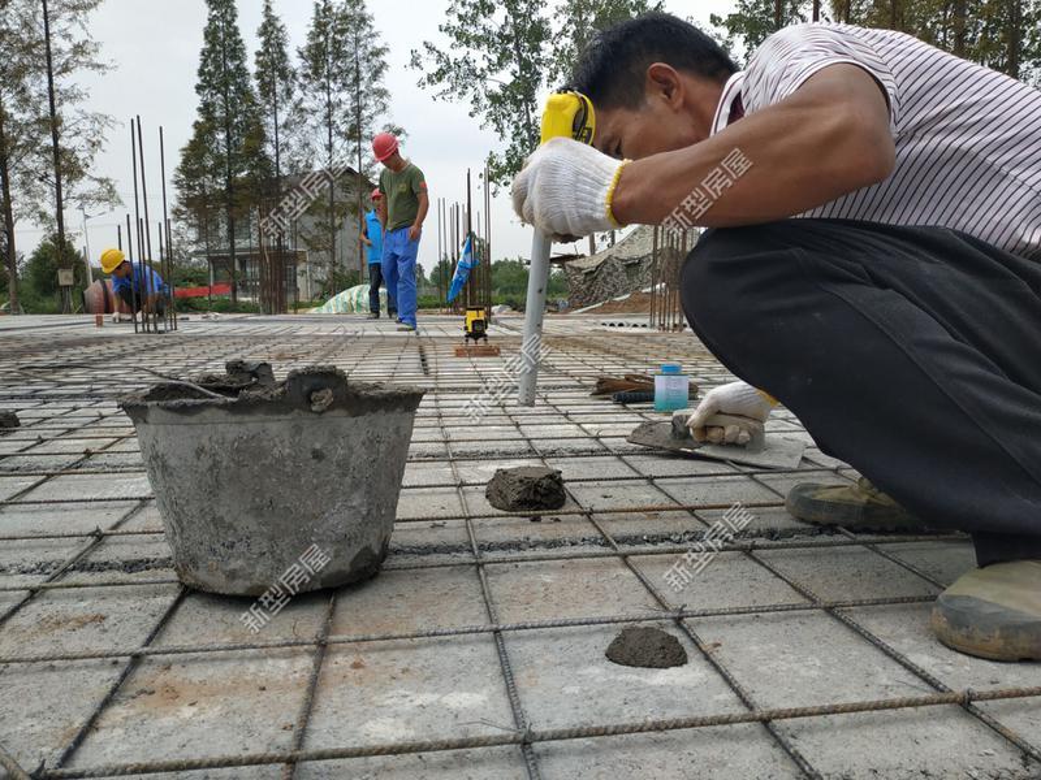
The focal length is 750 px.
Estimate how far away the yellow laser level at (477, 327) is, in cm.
526.6
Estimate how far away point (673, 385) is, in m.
2.842
